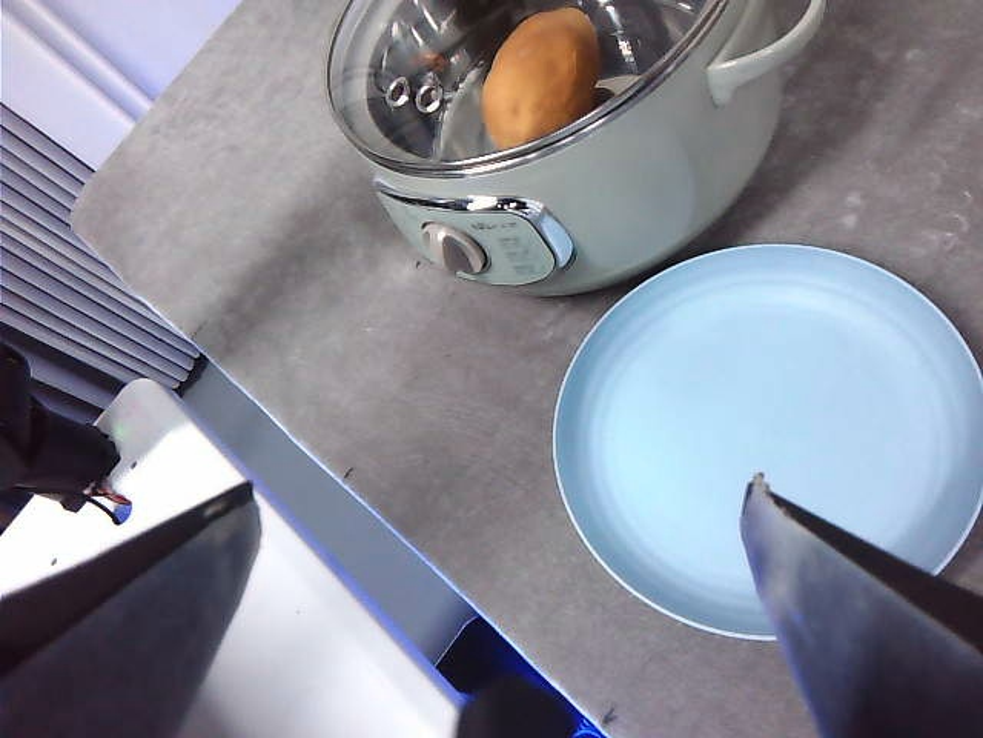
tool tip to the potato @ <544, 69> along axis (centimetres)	30.4
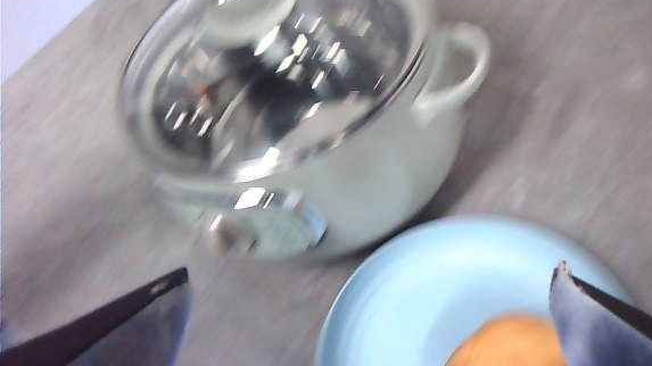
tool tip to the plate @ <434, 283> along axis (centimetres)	20.3
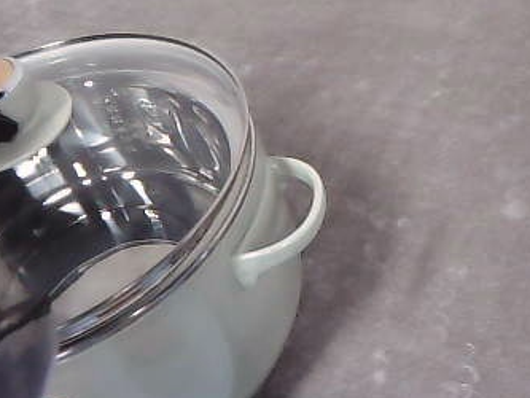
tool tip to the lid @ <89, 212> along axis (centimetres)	32.6
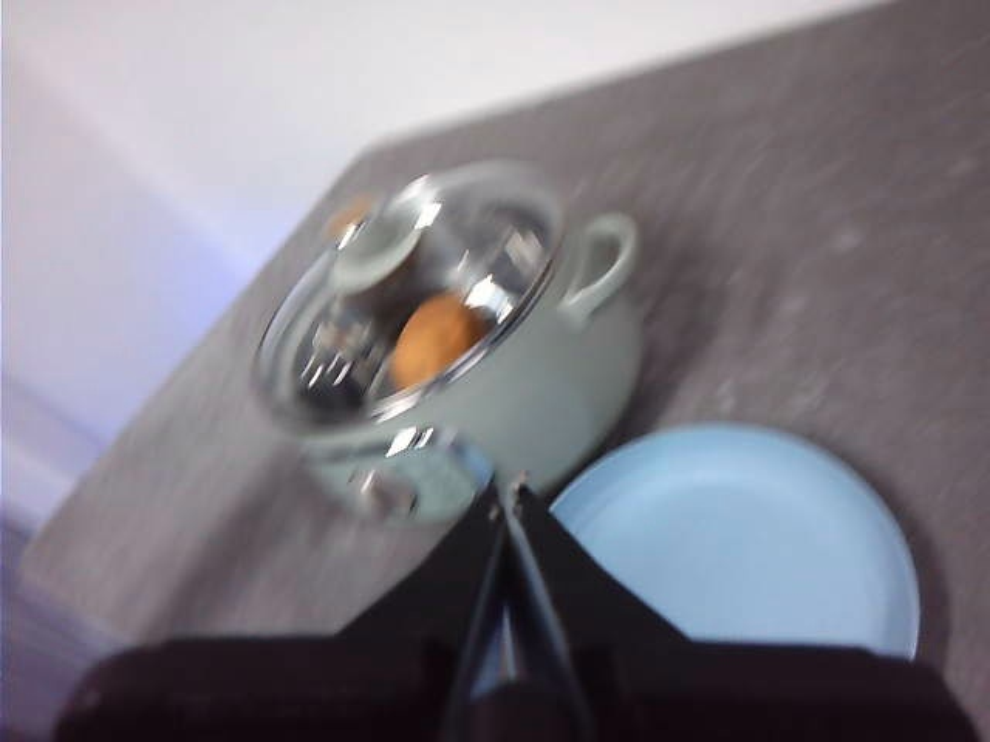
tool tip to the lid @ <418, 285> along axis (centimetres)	41.1
